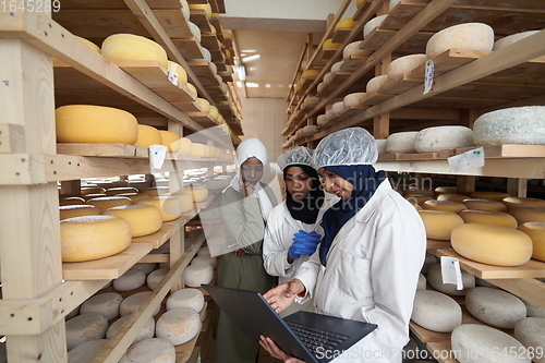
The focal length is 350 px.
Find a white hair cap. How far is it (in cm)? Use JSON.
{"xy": [346, 148], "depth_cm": 135.5}
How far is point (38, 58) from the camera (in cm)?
80.0
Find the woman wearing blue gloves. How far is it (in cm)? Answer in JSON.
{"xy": [295, 218], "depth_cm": 183.9}
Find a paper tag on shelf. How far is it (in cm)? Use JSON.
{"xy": [467, 160], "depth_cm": 119.5}
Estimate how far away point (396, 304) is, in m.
1.119
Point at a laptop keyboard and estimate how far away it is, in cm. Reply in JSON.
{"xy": [316, 337], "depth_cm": 113.4}
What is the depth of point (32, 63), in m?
0.778
